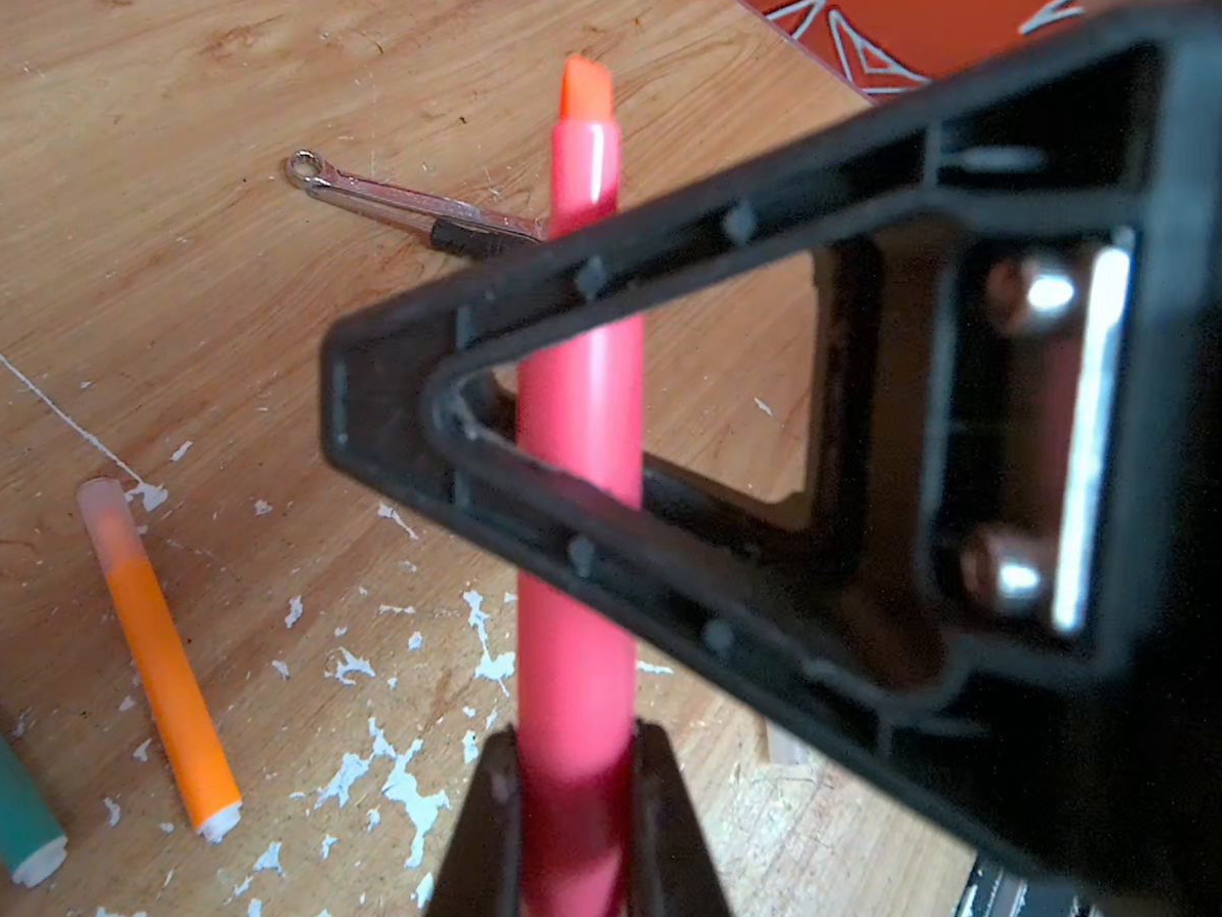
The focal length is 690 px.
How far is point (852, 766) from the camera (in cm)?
6.3
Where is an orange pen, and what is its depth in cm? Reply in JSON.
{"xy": [189, 735], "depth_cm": 24.3}
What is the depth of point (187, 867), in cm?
23.5
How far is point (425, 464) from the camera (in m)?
0.077
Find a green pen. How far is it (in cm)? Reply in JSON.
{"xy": [25, 834], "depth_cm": 22.0}
